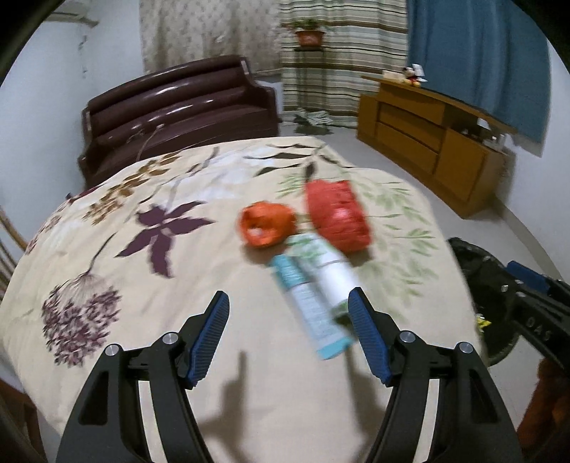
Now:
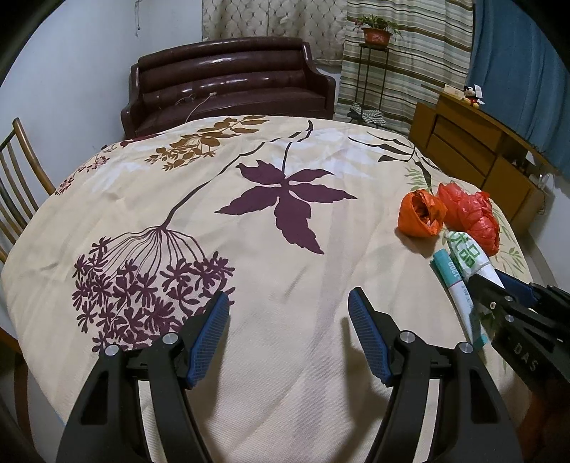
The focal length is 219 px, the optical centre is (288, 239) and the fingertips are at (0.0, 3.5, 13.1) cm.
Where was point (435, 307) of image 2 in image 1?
[262, 315]
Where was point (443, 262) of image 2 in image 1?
[282, 268]
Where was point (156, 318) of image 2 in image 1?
[82, 334]
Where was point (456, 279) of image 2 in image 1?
[296, 283]
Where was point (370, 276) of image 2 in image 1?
[203, 292]
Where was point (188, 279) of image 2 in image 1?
[96, 307]
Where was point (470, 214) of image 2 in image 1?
[320, 212]
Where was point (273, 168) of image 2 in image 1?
[158, 210]
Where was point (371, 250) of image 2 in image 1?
[212, 268]
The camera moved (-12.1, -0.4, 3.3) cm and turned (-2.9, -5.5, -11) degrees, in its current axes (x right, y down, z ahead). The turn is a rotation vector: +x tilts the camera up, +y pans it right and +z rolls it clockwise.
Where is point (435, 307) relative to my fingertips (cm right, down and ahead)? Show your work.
Same point in image 1: (262, 315)
Lens distortion: too large to triangulate
Estimated depth ≈ 13.1 cm
Right of the camera ≈ 11.0 cm
Down from the camera ≈ 5.1 cm
From the fingertips = (right, down, depth) − fingertips = (11.0, 5.1, 13.1) − (0.0, 3.5, 13.1) = (11.0, 1.6, 0.0) cm
Between the fingers? no
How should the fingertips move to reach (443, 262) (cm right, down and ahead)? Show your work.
Same point in image 1: (282, 268)
Lens distortion: too large to triangulate
Estimated depth ≈ 14.5 cm
Right of the camera ≈ 12.6 cm
Down from the camera ≈ 1.9 cm
From the fingertips = (right, down, depth) − fingertips = (12.6, 1.9, 14.5) − (0.0, 3.5, 13.1) = (12.6, -1.6, 1.4) cm
Between the fingers? no
